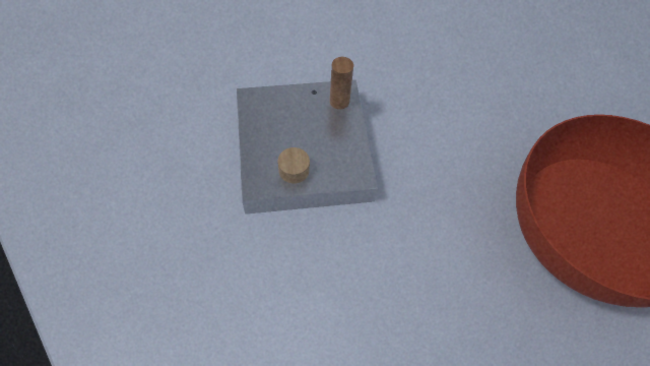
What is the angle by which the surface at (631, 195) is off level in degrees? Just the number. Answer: 0
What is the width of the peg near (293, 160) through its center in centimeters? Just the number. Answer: 2
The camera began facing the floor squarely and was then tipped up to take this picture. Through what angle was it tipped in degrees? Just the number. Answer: 30
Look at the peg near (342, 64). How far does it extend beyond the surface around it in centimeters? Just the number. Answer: 4
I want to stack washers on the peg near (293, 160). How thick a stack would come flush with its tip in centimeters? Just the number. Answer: 1
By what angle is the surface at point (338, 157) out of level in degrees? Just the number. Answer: 0
